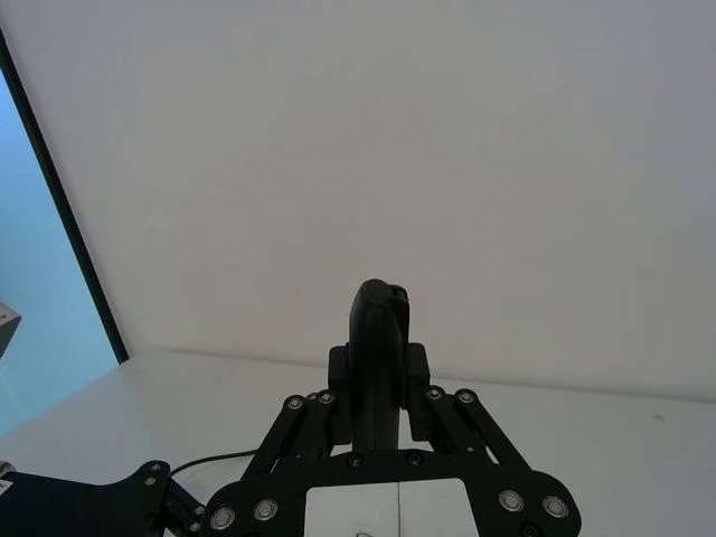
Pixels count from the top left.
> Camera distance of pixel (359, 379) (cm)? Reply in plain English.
From the viewpoint of this photo, pixel (359, 379) is 15.6 cm away.
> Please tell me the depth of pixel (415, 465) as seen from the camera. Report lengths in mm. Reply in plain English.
Seen from the camera, pixel (415, 465) lies at a depth of 109 mm.
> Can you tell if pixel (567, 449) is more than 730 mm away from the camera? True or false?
False.
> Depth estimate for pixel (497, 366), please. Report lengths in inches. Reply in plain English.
The range from the camera to pixel (497, 366) is 24.1 in.
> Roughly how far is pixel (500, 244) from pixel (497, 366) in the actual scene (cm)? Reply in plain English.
Straight-line distance, pixel (500, 244) to pixel (497, 366): 18.2 cm.
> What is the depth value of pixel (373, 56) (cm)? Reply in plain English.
Looking through the camera, pixel (373, 56) is about 50.0 cm away.
